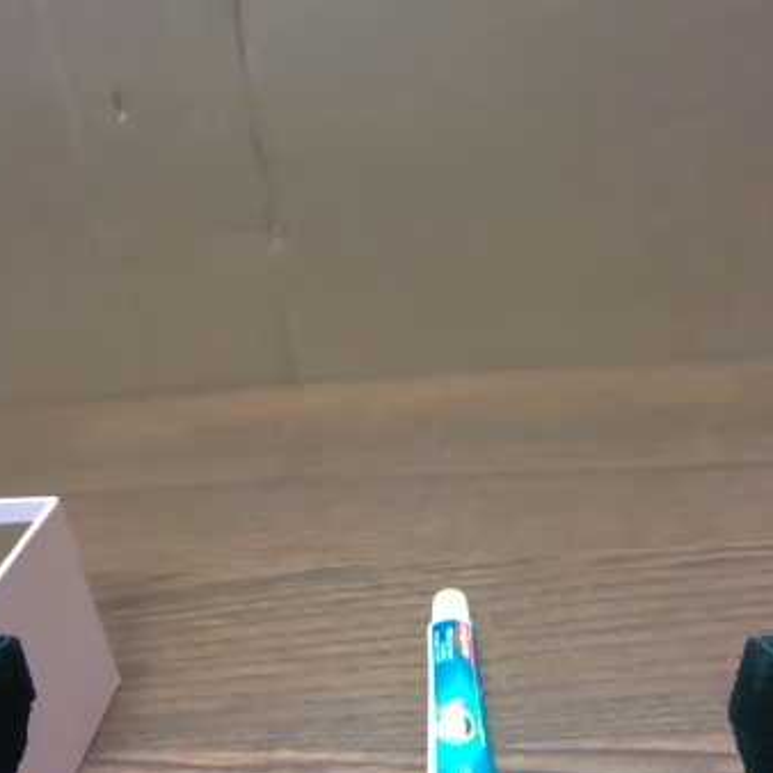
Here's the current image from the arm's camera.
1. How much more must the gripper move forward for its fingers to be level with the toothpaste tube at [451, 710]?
14.7cm more.
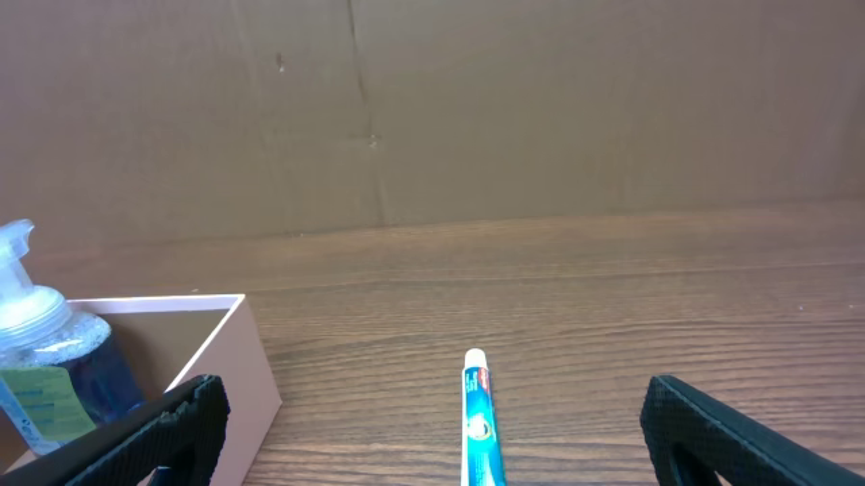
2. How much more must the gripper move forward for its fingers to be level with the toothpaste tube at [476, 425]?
14.2cm more.
